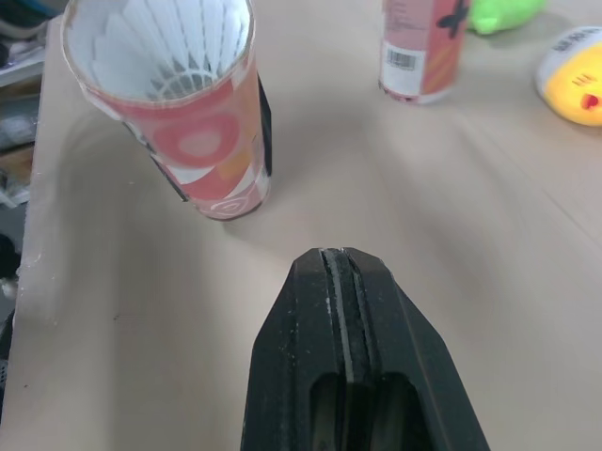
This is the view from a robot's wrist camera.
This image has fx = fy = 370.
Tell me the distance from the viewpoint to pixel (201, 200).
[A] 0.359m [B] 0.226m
[B] 0.226m
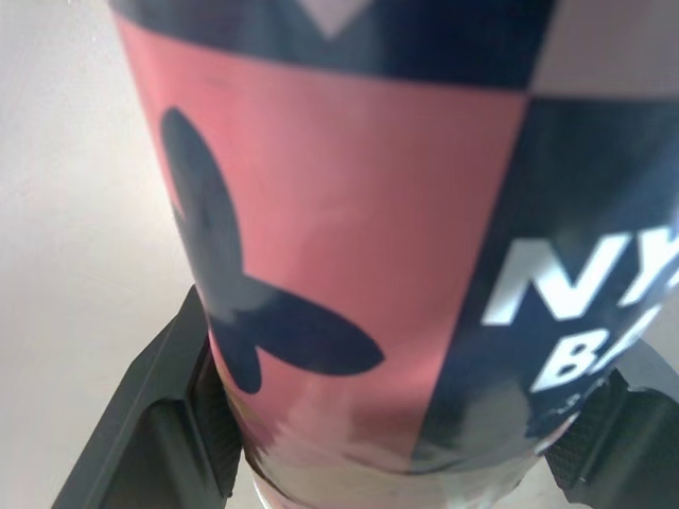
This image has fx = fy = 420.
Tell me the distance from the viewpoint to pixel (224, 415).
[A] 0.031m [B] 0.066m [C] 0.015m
[B] 0.066m
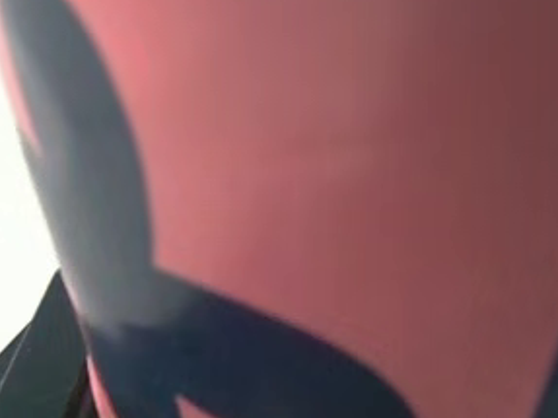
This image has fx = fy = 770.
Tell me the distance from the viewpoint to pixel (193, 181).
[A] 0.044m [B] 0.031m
[A] 0.044m
